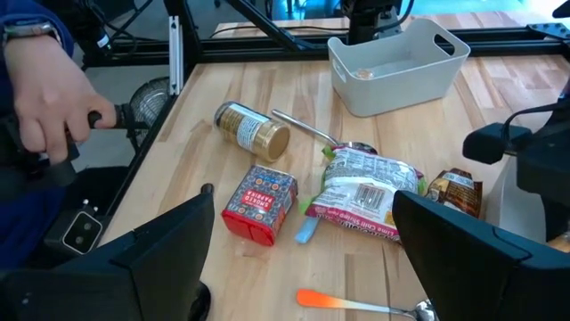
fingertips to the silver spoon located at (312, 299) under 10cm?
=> no
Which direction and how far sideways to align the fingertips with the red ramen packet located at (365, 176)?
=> right by 8.3cm
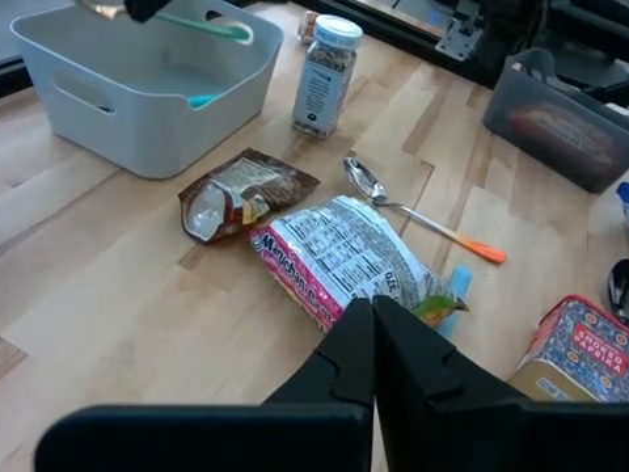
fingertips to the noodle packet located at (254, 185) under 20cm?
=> no
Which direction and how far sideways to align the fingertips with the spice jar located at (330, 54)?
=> left by 1.1cm
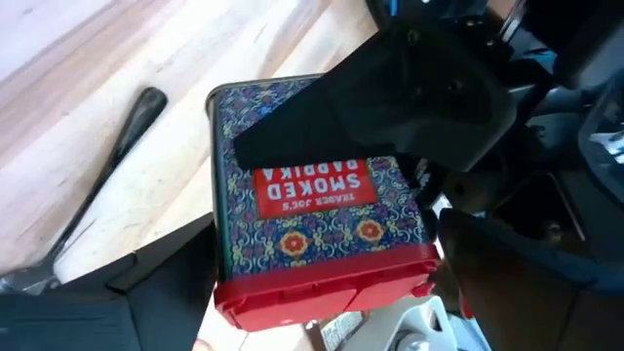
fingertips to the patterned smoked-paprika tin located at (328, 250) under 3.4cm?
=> yes
